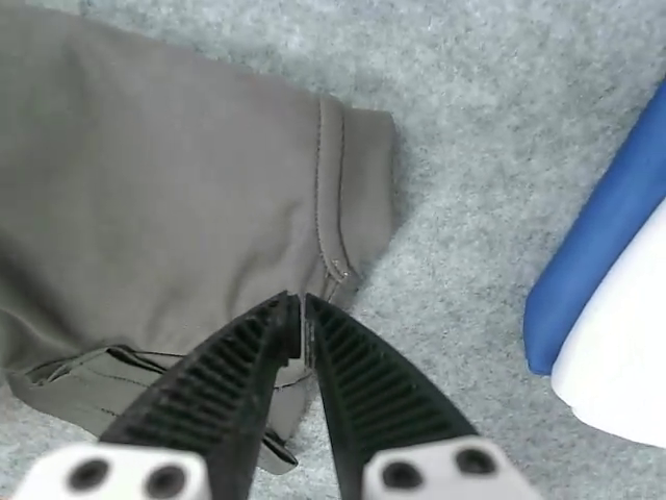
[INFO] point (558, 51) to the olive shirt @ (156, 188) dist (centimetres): 14.8
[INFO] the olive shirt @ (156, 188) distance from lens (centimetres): 17.9
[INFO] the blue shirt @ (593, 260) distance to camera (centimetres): 16.5
